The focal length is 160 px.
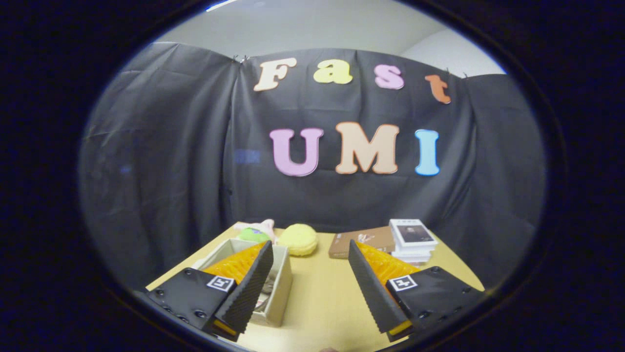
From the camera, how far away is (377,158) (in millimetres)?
863

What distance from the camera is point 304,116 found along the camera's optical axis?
0.884m

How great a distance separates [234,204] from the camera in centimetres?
93.7

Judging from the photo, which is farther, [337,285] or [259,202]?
[259,202]

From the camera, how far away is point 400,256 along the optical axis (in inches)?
18.79

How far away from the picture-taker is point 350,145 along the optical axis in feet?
2.863

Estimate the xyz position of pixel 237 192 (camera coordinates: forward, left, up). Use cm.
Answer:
(92.9, 50.1, -7.4)

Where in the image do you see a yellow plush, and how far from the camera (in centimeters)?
[298,240], 58.8 centimeters

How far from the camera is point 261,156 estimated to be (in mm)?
943

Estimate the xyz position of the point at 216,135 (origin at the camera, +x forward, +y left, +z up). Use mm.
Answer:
(831, 628, 340)

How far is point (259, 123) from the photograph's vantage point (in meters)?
0.928

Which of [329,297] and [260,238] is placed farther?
[260,238]

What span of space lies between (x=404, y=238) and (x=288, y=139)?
0.845m

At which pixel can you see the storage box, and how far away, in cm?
(280, 289), 28.6 cm

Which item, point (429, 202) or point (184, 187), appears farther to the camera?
point (429, 202)

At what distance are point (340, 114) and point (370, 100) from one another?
0.744 ft

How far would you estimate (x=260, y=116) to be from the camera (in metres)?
0.922

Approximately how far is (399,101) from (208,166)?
1.276 meters

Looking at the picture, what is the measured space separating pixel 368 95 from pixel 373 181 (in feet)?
2.026
